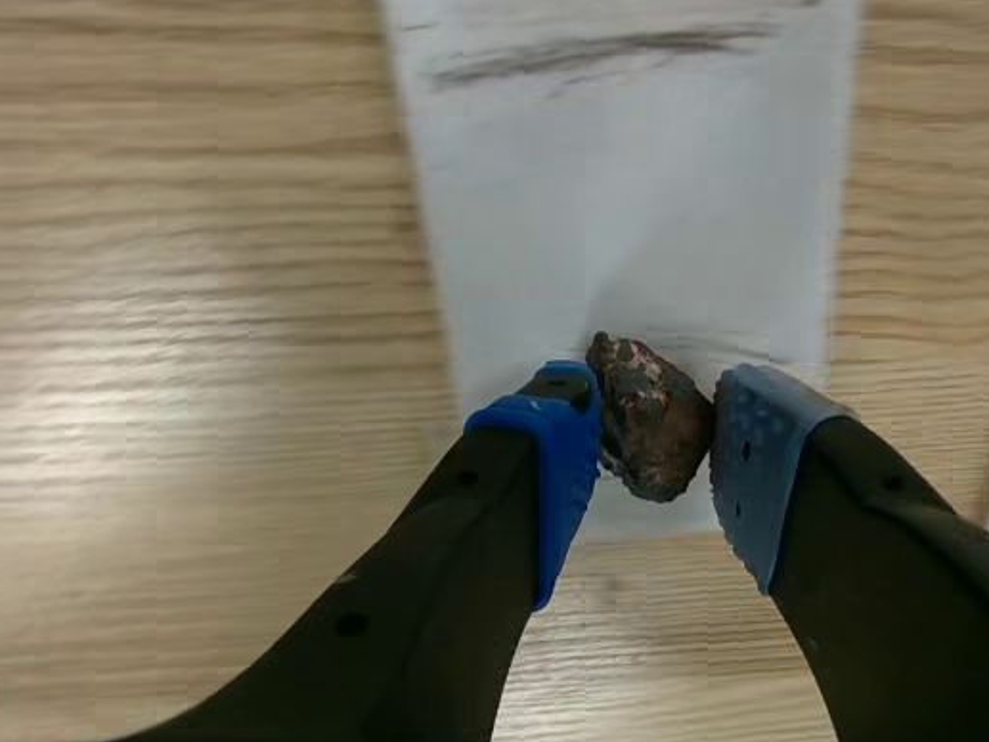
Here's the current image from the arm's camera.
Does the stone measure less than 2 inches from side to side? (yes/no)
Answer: Yes.
